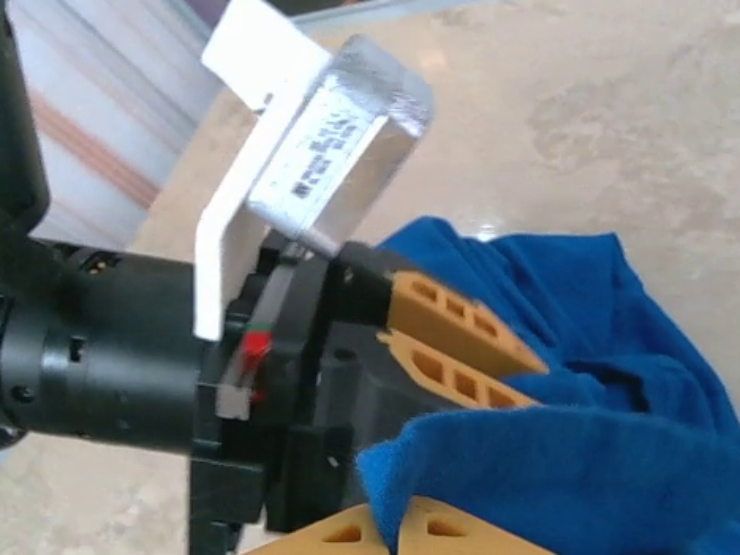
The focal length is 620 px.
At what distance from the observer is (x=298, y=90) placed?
136 millimetres

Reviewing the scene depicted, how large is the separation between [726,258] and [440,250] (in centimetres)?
16.6

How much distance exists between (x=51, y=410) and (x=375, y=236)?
367 millimetres

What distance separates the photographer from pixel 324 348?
15.5cm

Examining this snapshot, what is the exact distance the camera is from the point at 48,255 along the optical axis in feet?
0.540

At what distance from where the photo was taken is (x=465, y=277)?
336mm

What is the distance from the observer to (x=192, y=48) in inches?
32.71

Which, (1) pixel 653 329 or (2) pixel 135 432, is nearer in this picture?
(2) pixel 135 432

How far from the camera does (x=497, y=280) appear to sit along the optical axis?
1.133ft

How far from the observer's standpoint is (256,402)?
0.149 metres

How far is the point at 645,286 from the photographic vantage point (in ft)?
1.211

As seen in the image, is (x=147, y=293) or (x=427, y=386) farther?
(x=147, y=293)

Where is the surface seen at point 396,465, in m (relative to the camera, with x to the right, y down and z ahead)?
(0.004, 0.026, 0.083)

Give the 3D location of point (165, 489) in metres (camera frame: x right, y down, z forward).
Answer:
(-0.165, 0.171, 0.498)

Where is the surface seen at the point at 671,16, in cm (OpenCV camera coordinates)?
(22.7, -19.6, 46.7)

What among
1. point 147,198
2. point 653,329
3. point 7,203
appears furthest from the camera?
point 147,198

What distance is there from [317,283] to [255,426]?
0.043 meters

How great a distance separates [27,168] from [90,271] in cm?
3.3

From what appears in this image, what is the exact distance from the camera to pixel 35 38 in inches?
27.34

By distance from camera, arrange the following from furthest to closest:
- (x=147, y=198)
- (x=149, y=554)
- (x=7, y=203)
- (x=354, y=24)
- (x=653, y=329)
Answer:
(x=147, y=198), (x=354, y=24), (x=149, y=554), (x=653, y=329), (x=7, y=203)

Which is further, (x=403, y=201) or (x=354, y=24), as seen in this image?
(x=354, y=24)

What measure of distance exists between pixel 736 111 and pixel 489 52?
0.227m

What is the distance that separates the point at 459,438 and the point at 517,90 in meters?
0.467
